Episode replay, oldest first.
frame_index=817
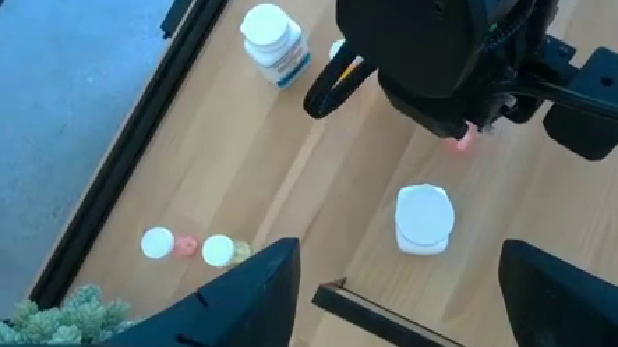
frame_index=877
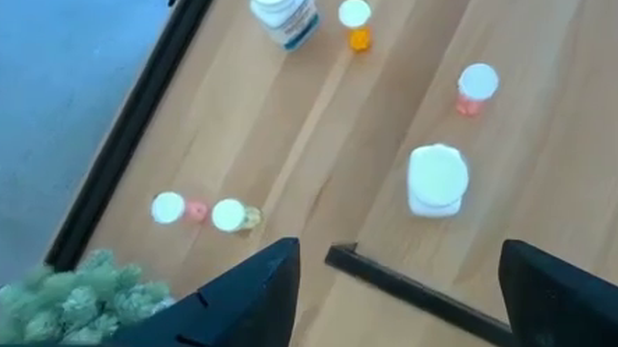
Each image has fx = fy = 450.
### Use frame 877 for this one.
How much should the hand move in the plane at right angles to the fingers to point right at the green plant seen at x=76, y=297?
left by 8 inches / down by 5 inches

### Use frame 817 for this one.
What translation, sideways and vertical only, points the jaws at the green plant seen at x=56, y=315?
left by 9 inches / down by 6 inches

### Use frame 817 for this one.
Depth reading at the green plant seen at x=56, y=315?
13 inches

